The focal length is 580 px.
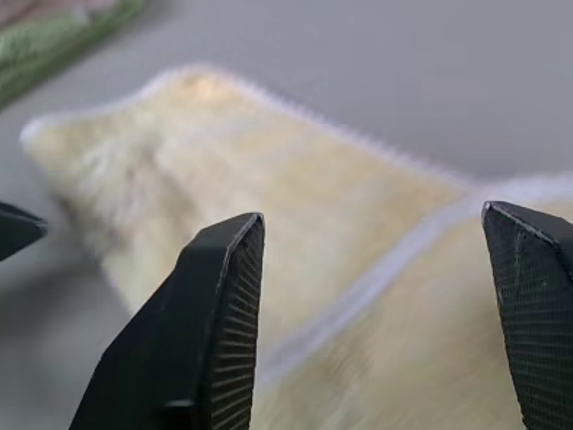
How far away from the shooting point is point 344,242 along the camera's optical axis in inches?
8.35

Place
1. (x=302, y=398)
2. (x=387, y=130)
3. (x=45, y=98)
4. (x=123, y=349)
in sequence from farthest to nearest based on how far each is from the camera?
(x=45, y=98), (x=387, y=130), (x=302, y=398), (x=123, y=349)

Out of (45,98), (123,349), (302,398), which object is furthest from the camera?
(45,98)

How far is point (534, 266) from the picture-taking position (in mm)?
80

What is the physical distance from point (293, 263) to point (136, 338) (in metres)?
0.147

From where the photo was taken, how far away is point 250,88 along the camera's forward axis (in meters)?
0.321

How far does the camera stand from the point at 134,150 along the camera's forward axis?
0.980 ft

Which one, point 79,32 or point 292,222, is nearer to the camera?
point 292,222

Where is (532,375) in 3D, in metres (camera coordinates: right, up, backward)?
(0.035, -0.023, -0.080)

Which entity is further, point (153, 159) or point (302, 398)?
point (153, 159)

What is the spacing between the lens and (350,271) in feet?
0.662

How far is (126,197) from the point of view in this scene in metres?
0.274

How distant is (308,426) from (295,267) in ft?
0.196

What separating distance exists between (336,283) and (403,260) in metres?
0.025

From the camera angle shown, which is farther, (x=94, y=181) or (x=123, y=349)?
(x=94, y=181)

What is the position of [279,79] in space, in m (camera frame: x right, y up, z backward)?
(-0.004, 0.077, -0.324)

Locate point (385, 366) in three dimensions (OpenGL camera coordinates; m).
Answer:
(0.030, -0.046, -0.174)

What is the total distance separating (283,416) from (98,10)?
37.9 centimetres

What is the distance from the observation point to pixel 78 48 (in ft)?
1.507

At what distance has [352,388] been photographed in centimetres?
17.4

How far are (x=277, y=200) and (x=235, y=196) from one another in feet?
0.070

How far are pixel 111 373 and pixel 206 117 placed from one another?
0.255 m

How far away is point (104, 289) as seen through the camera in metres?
0.251
